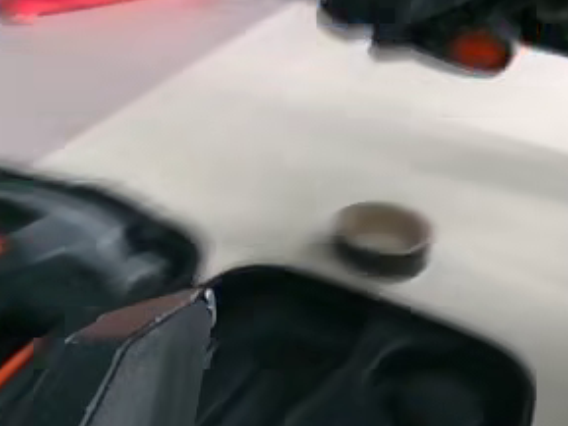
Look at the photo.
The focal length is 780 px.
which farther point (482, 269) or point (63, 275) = point (482, 269)
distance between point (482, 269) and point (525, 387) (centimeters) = 11.9
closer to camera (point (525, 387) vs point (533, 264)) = point (525, 387)
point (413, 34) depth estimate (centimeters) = 30.3
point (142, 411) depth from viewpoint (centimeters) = 7.9
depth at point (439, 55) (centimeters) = 32.3
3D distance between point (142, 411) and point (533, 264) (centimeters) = 34.9
